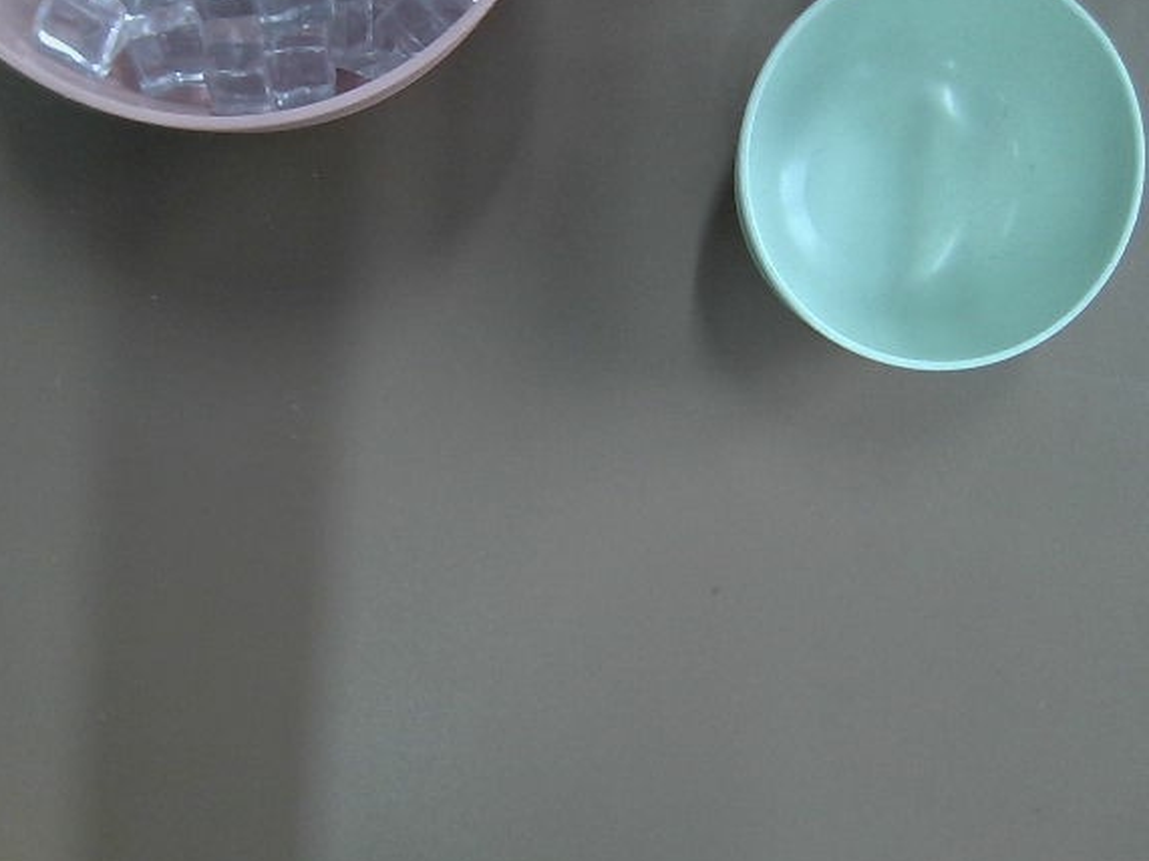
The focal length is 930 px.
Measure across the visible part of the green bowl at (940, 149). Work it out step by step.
Real size ≈ 13.3 cm
Opposite edges: (800, 21), (1083, 304)
Apparent size = √((1083 − 800)² + (304 − 21)²) = 400 px
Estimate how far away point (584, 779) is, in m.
0.368
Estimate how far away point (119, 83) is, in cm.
29.1
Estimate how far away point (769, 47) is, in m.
0.353
